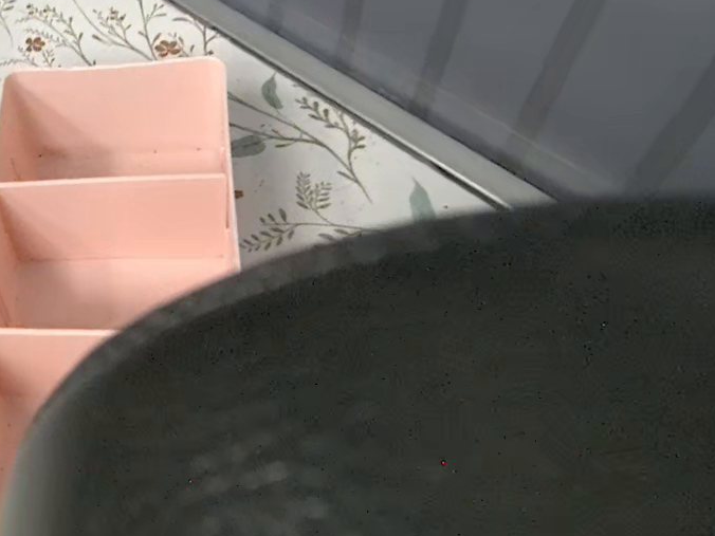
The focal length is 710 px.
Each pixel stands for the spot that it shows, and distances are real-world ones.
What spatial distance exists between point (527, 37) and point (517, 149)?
6.9 centimetres

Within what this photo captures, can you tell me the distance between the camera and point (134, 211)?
1.108 feet

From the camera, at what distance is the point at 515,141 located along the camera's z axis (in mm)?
463

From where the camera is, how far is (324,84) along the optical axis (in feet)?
1.559

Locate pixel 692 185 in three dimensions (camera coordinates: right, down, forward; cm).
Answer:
(14.7, -4.1, 42.7)

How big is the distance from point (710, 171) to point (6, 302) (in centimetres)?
33.9

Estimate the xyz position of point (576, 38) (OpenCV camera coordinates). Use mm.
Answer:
(98, -106, 404)

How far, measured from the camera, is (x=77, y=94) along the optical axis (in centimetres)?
36.6

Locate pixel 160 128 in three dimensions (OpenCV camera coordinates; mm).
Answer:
(-108, -74, 398)

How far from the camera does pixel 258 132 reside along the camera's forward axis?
1.430ft

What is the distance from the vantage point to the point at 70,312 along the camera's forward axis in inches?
13.77

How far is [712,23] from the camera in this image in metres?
0.370

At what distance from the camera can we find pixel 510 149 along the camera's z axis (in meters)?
0.469

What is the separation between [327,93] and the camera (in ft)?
1.550

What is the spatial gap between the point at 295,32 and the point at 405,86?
3.27 inches
